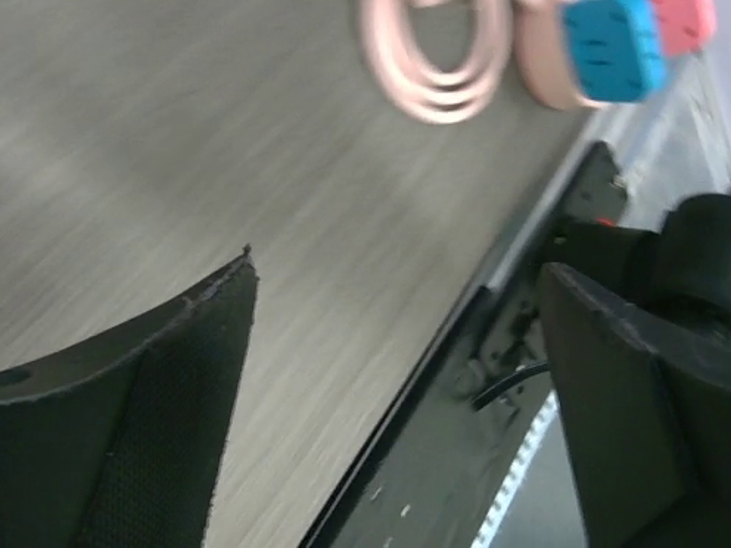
**Question:** If a line-scan sensor read this frame column by column starting from the right edge, which would it capture first, the coil at column 435, row 24 or the pink socket at column 553, row 62?
**Answer:** the pink socket

**Question:** Suppose someone nudged the blue plug at column 615, row 44 farther from the gripper. In the camera's view, would it shift left or right?
**Answer:** right

**Question:** Suppose the image is rotated so its left edge becomes the top edge. Would the pink socket at column 553, row 62 be below or above the coil at column 435, row 24?
**Answer:** below

**Question:** Where should a highlight box go to cover the blue plug at column 615, row 44, right or left?
**Answer:** right

